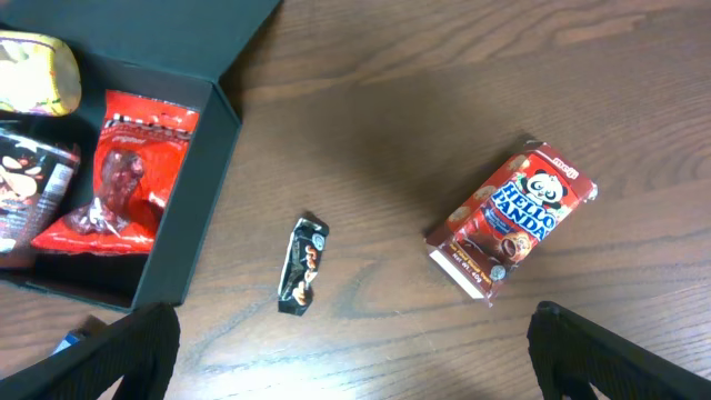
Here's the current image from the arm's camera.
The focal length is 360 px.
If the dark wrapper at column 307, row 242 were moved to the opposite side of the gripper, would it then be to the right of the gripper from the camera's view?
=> yes
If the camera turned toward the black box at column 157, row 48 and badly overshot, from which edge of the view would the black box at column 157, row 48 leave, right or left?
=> right
